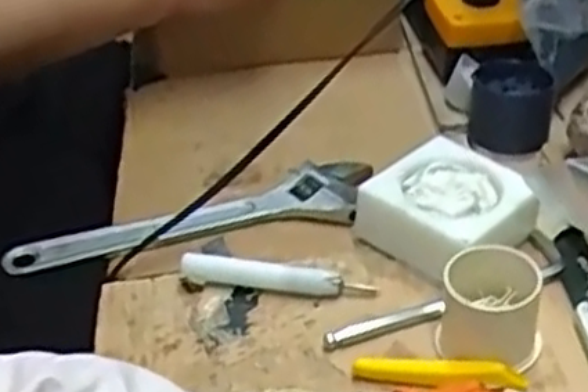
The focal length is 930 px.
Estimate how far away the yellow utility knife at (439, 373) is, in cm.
49.1
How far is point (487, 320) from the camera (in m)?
0.471
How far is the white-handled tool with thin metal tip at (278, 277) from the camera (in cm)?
55.0
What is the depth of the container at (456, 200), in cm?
57.1
